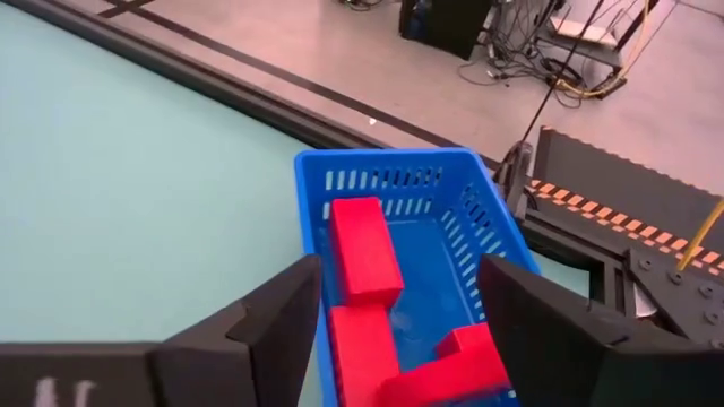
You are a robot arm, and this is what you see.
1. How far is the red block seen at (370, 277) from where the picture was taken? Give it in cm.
18.5 cm
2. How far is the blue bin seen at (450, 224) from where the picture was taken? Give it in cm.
24.3 cm
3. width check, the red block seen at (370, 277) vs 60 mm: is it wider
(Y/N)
N
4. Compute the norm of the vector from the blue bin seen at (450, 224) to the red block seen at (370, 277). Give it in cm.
8.3 cm
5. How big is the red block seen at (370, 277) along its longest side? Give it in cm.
6.0 cm
